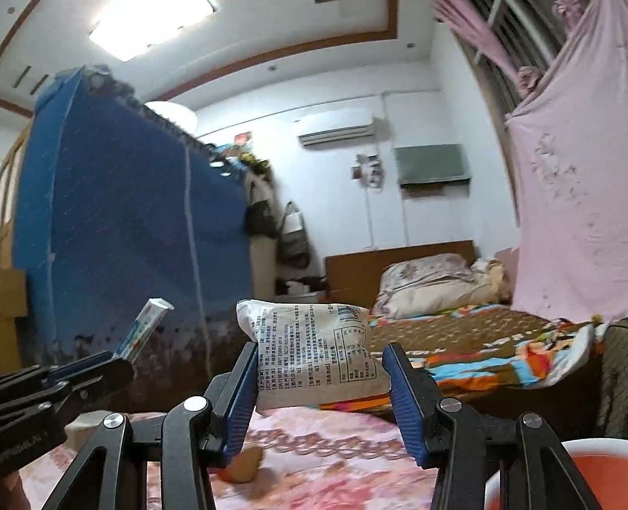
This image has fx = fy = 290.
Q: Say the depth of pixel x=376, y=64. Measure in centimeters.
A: Pixel x=376, y=64 sits about 278.9 cm away.
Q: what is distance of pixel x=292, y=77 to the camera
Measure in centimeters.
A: Pixel x=292, y=77 sits about 298.7 cm away.
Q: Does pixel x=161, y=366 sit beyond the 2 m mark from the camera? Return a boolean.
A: False
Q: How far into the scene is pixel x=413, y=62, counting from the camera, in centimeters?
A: Close to 269.8 cm.
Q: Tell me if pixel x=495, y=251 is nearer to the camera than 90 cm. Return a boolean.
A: False
